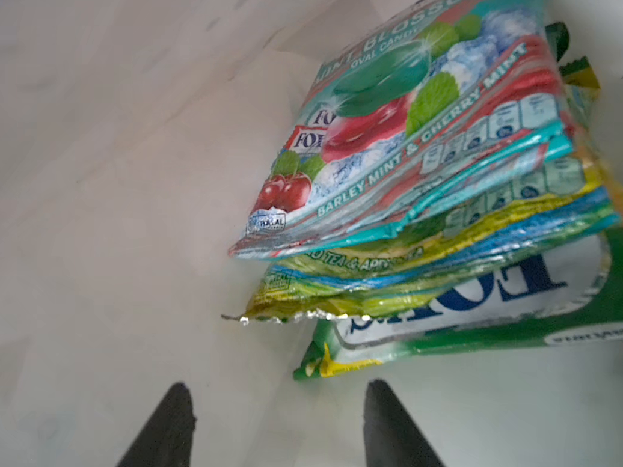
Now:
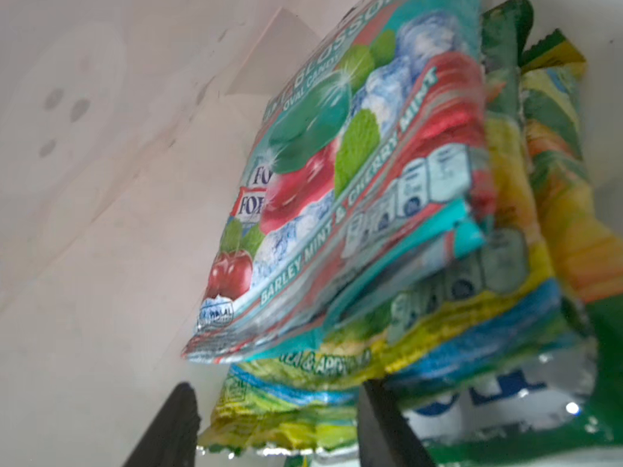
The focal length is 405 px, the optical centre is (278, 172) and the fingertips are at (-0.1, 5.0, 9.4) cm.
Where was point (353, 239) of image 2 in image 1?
[432, 161]
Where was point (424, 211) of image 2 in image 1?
[517, 134]
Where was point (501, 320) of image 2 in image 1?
[562, 208]
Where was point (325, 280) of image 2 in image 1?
[403, 189]
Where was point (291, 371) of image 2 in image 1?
[335, 269]
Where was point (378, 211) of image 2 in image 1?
[464, 139]
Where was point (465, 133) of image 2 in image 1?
[551, 88]
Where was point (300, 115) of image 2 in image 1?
[371, 72]
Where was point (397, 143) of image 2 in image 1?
[481, 95]
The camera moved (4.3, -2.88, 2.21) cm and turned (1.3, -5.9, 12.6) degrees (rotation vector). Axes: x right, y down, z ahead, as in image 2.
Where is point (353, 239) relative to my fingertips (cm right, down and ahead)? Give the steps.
In image 1: (432, 161)
Lens distortion: small
Corrected for the turn = (432, 161) rotated by (-1.3, 5.9, -12.6) degrees = (476, 130)
Disparity in x = 476 − 353 = 123 px
Pixels from centre = 476 − 278 = 198 px
Depth = (focal length × move right − pixels from centre × move ahead) ÷ disparity = (405 × 4.3 − 198 × 2.21) ÷ 123 = (1741.5 − 437.58) ÷ 123 = 1303.92 ÷ 123 = 10.6 cm
Right of the camera ≈ 2.0 cm
Down from the camera ≈ 1.6 cm
Offset = (right, down, depth) − fingertips = (2.0, 1.6, 10.6) − (-0.1, 5.0, 9.4) = (2.1, -3.4, 1.2) cm
Between the fingers? no
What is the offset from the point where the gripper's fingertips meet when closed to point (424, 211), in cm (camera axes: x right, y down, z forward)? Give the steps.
In image 1: (517, 134)
Lens distortion: small
Corrected for the turn = (517, 134) rotated by (-1.3, 5.9, -12.6) degrees = (561, 82)
Disparity in x = 561 − 424 = 137 px
Pixels from centre = 561 − 278 = 283 px
Depth = (focal length × move right − pixels from centre × move ahead) ÷ disparity = (405 × 4.3 − 283 × 2.21) ÷ 137 = (1741.5 − 625.43) ÷ 137 = 1116.07 ÷ 137 = 8.1 cm
Right of the camera = (x − centre x) × depth ÷ focal length = (424 − 278) × 8.1 ÷ 405 = 2.9 cm
Down from the camera = (y − centre y) × depth ÷ focal length = (211 − 172) × 8.1 ÷ 405 = 0.8 cm
Offset = (right, down, depth) − fingertips = (2.9, 0.8, 8.1) − (-0.1, 5.0, 9.4) = (3.0, -4.2, -1.3) cm
Between the fingers? no
